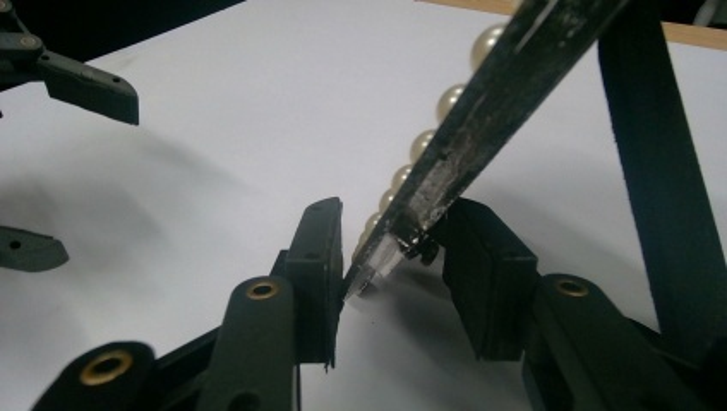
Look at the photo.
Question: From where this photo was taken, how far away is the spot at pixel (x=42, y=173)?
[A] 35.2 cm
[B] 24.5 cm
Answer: B

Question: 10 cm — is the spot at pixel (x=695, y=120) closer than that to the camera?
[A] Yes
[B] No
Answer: B

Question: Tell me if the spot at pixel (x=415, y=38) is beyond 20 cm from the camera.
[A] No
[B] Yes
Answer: B

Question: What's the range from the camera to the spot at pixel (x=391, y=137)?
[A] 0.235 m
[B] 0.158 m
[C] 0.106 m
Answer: A

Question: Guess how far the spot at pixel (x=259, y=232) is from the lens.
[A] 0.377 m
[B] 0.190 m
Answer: B

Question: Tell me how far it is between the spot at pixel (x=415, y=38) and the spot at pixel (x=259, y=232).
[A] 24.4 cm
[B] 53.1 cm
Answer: A

